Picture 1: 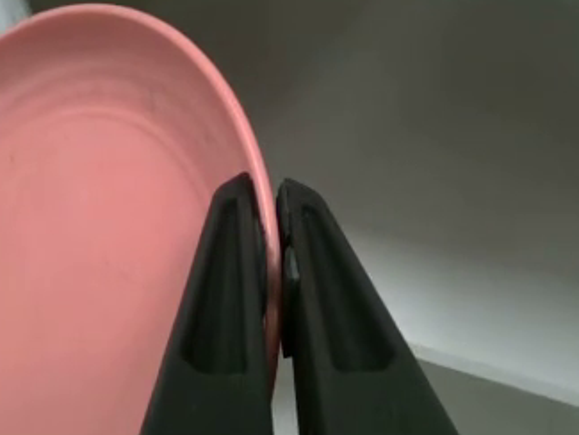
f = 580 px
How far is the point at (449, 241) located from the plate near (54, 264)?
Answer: Approx. 12.6 inches
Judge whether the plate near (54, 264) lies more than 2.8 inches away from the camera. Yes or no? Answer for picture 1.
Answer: Yes
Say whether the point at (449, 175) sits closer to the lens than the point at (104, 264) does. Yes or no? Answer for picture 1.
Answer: No
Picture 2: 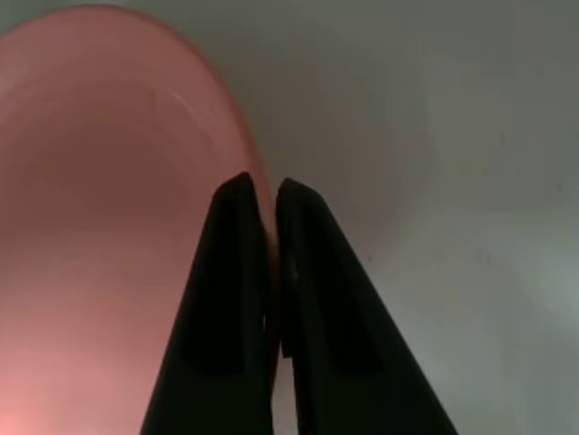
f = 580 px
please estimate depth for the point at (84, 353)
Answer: Approx. 6.0 inches
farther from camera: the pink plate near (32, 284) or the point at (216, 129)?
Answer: The pink plate near (32, 284)
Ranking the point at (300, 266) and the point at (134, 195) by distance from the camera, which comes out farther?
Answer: The point at (134, 195)
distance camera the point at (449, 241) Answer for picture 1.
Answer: Approx. 16.7 inches
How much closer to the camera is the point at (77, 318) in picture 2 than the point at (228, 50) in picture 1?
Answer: 17.5 inches
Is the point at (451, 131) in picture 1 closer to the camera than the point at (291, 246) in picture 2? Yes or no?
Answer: No
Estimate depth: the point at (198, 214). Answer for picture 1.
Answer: Approx. 5.5 inches
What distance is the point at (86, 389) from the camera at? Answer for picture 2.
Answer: Approx. 5.9 inches
